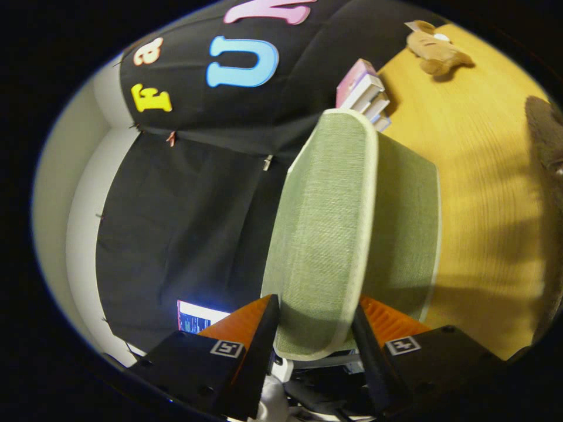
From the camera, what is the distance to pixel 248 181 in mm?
1116

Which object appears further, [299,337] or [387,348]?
[299,337]

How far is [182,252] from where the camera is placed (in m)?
1.00

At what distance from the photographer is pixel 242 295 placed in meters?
0.99

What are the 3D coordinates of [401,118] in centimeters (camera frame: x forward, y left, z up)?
(30.3, -24.0, 23.3)

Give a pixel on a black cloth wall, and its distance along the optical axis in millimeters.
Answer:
[187,193], 1064 millimeters

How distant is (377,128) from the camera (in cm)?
35.4

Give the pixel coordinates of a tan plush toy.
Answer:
(436, 52)

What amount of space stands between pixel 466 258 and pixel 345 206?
158mm

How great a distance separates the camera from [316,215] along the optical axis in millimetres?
126

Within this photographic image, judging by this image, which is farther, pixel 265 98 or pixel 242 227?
pixel 242 227

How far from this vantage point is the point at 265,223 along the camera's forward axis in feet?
3.54

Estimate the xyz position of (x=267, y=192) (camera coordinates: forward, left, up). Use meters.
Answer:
(1.115, 0.082, 0.123)

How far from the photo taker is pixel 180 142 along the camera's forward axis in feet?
3.63

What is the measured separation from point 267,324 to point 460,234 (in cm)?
21.6

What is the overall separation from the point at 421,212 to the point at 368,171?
96mm

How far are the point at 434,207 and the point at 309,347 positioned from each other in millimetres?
205

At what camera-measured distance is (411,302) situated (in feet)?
0.46

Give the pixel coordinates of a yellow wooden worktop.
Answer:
(480, 193)

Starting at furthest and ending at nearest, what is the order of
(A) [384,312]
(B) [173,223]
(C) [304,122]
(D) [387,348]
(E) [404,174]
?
1. (B) [173,223]
2. (C) [304,122]
3. (E) [404,174]
4. (A) [384,312]
5. (D) [387,348]
